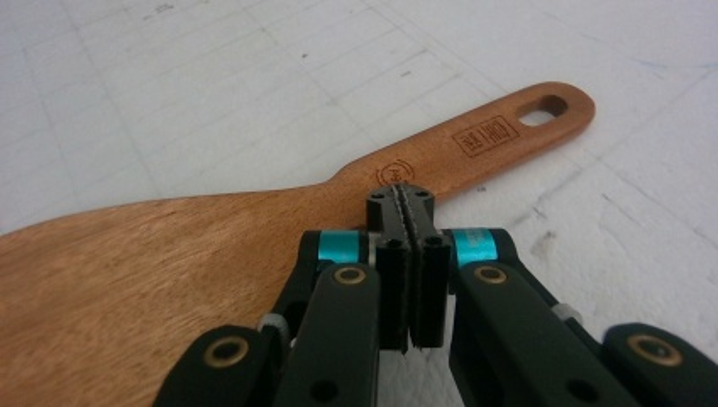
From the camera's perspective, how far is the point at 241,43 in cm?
16.2

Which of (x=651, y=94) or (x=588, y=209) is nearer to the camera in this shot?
(x=588, y=209)

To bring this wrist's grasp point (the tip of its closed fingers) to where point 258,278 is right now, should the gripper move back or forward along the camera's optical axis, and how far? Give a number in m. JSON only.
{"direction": "back", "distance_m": 0.023}

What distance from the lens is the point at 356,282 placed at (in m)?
0.066

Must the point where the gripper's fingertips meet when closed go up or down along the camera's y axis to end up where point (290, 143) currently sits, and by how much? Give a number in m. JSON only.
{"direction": "up", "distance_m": 0.028}

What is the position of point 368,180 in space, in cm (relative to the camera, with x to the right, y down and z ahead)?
(0.3, -0.6, 10.3)

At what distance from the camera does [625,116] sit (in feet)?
0.422

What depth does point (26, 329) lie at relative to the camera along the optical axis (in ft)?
0.275

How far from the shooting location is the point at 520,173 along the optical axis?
0.391ft

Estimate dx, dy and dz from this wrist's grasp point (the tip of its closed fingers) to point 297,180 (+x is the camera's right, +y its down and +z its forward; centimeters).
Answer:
(-2.9, -1.4, 1.0)

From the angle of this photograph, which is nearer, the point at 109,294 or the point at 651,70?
the point at 109,294

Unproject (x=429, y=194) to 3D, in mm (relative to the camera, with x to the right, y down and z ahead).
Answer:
(17, -2, 91)

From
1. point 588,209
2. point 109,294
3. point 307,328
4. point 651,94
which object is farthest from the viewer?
point 651,94

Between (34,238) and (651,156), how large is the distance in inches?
7.24

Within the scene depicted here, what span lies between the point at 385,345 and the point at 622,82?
13.4 cm

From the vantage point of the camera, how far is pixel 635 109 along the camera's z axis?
13.0 centimetres

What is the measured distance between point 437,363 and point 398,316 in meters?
0.027

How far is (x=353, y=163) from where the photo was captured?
0.361ft

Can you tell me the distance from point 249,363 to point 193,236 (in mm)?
53

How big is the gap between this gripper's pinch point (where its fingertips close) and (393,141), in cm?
3.1

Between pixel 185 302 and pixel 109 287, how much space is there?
0.020m

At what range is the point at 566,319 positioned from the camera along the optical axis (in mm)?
61

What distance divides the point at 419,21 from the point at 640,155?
10.2 centimetres

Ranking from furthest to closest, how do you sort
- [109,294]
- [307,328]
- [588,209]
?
[588,209]
[109,294]
[307,328]

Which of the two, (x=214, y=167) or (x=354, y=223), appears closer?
(x=354, y=223)

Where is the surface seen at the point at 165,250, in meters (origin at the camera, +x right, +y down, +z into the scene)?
(-0.050, 0.012, 0.094)

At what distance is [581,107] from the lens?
0.422 feet
